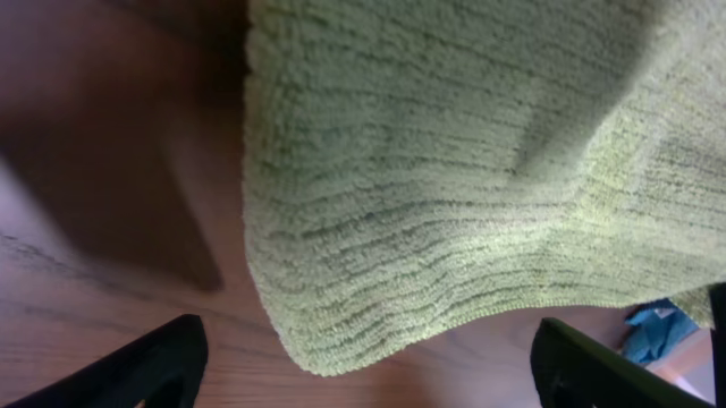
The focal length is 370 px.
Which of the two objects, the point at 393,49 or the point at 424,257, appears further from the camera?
the point at 424,257

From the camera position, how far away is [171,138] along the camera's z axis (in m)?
0.073

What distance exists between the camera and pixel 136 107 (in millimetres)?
67

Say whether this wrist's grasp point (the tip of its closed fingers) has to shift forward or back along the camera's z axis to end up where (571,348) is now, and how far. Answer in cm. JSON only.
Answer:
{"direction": "back", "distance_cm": 2.0}

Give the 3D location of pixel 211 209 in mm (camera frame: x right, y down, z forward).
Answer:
(-37, 1, 88)

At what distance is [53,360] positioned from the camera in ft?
0.318

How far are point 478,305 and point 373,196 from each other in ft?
0.283

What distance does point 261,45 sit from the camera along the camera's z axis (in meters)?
0.062

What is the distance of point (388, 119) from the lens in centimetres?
7.9

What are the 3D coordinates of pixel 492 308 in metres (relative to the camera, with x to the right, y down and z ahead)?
(0.054, 0.044, 0.156)

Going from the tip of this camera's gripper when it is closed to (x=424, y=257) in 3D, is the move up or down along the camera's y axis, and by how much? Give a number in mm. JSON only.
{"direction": "up", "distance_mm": 18}

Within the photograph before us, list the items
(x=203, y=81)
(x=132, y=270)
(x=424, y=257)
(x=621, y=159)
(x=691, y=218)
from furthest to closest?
(x=691, y=218) > (x=621, y=159) > (x=424, y=257) > (x=132, y=270) > (x=203, y=81)

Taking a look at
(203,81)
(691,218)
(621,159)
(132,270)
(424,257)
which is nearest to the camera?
(203,81)

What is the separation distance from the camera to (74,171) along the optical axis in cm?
6.9

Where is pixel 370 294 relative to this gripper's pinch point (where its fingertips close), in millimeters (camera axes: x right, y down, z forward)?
(2, -9, 5)

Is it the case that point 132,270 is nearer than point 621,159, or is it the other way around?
point 132,270

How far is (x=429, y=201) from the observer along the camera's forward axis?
103 mm

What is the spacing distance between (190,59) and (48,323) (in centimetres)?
7.5

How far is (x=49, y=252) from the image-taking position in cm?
7.7

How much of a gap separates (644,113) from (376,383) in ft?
0.596

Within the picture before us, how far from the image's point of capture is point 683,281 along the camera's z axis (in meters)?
0.190

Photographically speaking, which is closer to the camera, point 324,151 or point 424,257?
point 324,151

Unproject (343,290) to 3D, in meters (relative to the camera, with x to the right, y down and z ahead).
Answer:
(-0.005, 0.021, 0.090)

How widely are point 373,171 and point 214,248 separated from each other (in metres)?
0.047

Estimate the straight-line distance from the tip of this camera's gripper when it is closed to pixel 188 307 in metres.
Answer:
0.051

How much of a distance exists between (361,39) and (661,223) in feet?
0.555

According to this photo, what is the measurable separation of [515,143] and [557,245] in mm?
76
